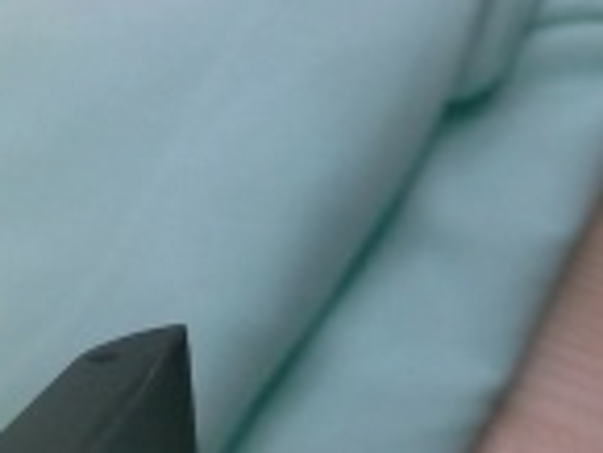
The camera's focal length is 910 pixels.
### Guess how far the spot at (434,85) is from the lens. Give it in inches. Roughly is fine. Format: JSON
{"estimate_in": 5}

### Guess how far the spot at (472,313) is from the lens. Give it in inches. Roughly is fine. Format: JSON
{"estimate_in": 5}

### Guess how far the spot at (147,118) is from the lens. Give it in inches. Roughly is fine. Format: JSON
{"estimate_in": 6}

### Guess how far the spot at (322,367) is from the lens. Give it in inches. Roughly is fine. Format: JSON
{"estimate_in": 5}

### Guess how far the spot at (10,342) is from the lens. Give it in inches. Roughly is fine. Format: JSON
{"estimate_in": 6}

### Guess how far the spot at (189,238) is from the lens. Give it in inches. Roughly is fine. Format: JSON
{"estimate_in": 5}

